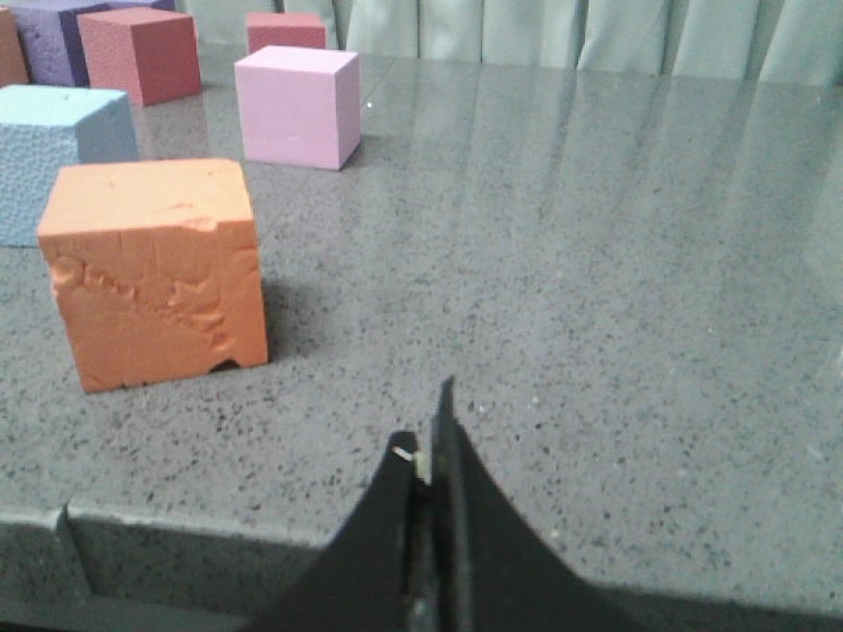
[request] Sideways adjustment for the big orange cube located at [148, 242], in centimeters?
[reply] From here, 8.8 centimeters left.
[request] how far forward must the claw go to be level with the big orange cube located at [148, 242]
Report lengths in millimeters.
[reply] Roughly 100 millimeters.
